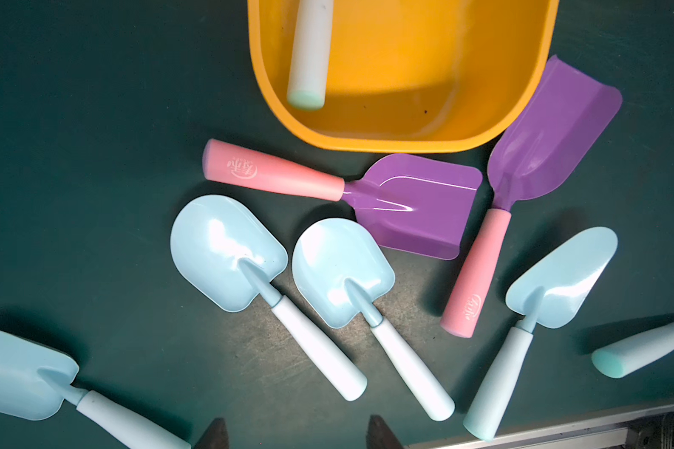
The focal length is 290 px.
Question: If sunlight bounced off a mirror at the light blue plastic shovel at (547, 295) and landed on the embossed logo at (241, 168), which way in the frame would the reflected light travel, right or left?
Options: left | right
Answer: left

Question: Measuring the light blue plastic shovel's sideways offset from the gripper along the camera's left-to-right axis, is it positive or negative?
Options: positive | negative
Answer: positive

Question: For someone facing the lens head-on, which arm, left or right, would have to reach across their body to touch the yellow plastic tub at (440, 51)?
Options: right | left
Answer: right

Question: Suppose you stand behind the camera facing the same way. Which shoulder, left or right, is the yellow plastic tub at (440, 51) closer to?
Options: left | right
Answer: right

